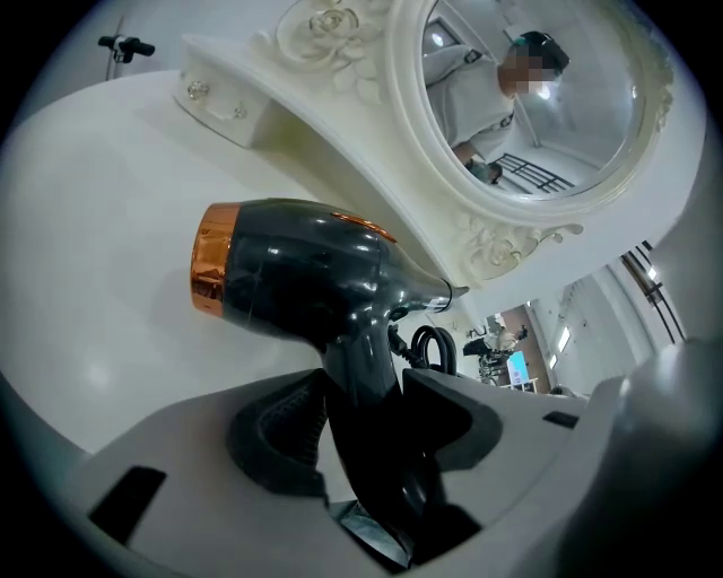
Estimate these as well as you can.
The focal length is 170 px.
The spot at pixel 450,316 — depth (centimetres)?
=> 32.7 centimeters
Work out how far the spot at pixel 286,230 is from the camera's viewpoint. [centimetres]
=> 7.8 centimeters
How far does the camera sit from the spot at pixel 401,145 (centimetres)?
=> 21.2 centimeters
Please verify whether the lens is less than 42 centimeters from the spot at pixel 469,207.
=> Yes
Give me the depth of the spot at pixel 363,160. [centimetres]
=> 15.9 centimeters
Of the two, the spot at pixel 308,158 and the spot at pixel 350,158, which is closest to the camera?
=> The spot at pixel 350,158
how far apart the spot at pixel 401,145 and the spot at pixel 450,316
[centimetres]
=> 32.4 centimeters
